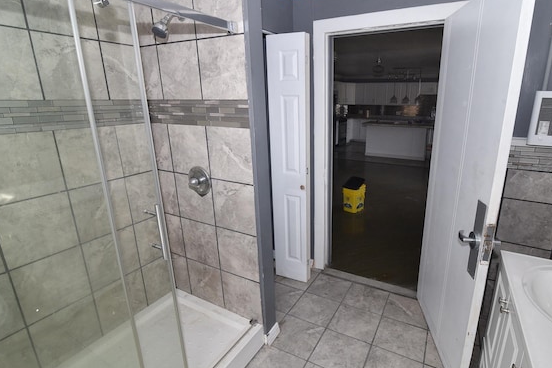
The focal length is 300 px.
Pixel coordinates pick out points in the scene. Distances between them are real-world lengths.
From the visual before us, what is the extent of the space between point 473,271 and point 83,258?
169 centimetres

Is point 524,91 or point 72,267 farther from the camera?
point 524,91

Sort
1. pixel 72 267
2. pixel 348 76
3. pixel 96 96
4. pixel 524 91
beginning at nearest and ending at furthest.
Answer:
1. pixel 96 96
2. pixel 72 267
3. pixel 524 91
4. pixel 348 76

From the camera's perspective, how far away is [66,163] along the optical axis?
1.24 m

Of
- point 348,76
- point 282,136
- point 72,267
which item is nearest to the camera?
point 72,267

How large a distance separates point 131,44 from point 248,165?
725 mm

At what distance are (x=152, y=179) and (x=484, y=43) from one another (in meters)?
1.52

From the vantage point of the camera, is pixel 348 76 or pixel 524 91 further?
pixel 348 76

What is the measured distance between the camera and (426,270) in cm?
195

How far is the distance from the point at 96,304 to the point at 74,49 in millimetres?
1025

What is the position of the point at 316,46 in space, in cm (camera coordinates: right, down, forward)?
(30, -100, 217)

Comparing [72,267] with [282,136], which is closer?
[72,267]

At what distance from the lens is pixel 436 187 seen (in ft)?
5.93

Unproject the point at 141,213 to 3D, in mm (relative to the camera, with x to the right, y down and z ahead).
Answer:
(-554, 123, 1261)

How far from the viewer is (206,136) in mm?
1678

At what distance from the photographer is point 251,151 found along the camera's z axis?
1553 mm

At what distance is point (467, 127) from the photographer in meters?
1.39

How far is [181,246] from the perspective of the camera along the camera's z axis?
206 centimetres

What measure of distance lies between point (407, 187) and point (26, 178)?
193 inches

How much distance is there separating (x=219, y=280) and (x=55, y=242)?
93 centimetres

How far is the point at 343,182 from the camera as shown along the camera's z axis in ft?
17.6

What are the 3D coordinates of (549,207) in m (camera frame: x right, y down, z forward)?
(1.54, 0.13, 1.58)

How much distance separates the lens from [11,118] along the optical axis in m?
1.20
